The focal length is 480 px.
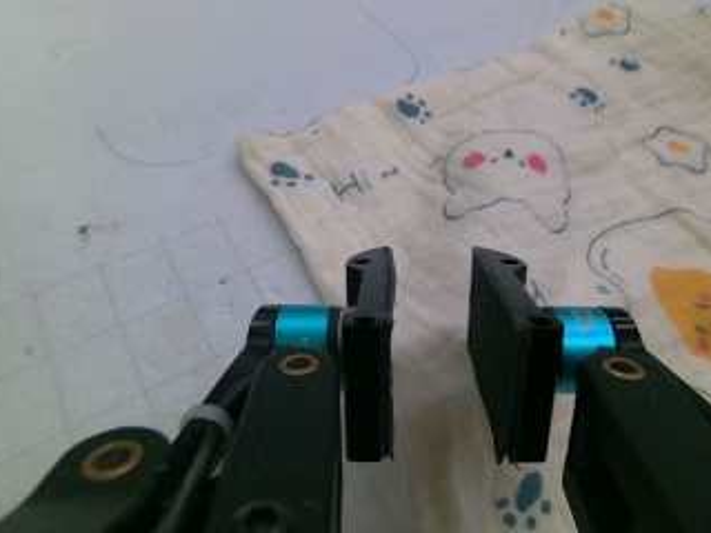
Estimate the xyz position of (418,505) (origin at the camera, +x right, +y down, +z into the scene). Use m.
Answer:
(0.016, 0.059, 0.118)

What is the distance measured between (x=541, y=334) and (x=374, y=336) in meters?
0.026

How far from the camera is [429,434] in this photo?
12.8 centimetres

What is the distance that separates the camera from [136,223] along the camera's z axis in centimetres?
16.8

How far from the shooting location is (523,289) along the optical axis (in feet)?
0.283

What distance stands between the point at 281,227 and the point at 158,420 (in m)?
0.072

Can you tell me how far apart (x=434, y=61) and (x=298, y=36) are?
0.068m

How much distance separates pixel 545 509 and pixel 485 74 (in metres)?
0.190

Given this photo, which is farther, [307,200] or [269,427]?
[307,200]

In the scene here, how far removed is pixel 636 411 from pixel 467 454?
7.4 centimetres

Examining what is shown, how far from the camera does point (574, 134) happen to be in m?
0.203

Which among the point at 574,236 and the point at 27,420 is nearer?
the point at 27,420

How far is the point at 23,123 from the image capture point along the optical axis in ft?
0.642

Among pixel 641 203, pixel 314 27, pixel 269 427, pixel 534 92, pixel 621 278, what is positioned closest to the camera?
pixel 269 427

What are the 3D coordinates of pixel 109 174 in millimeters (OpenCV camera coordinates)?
(-89, -34, 181)

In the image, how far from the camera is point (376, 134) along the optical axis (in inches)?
7.86

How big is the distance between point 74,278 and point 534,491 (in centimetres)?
14.5

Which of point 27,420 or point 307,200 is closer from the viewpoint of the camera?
point 27,420

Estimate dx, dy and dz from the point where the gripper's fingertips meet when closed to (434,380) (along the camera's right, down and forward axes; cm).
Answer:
(0.6, 2.5, 2.2)

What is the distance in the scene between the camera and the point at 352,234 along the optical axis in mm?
168

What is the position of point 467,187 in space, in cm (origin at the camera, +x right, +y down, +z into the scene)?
(4.3, -3.0, 18.3)

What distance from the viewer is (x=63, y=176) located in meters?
0.179

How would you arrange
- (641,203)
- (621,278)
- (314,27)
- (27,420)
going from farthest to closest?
(314,27) → (641,203) → (621,278) → (27,420)

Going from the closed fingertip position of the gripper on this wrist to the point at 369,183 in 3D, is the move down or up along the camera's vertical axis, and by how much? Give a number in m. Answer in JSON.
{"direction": "up", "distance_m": 0.039}

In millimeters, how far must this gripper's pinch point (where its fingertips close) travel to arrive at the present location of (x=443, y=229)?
63

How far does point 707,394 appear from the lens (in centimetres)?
13.7

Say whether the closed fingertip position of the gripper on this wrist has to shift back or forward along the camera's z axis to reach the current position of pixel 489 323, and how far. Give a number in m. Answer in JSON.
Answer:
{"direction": "back", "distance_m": 0.023}
